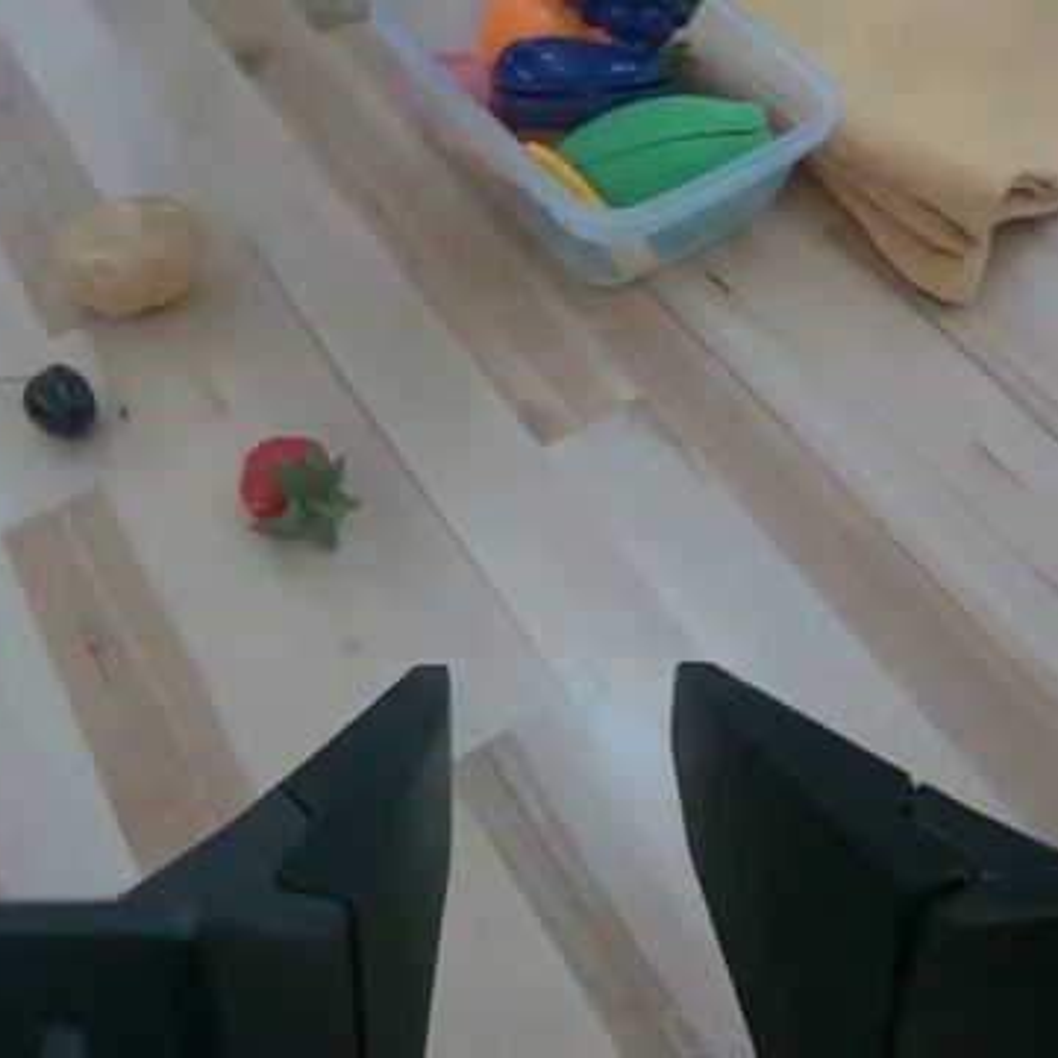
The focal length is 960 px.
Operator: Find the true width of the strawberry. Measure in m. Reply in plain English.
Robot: The physical width of the strawberry comes out to 0.040 m.
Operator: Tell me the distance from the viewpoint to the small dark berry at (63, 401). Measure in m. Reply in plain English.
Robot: Seen from the camera, the small dark berry at (63, 401) lies at a depth of 0.336 m.
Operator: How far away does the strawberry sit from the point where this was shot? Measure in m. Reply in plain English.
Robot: Along the camera's viewing axis, the strawberry is 0.308 m out.
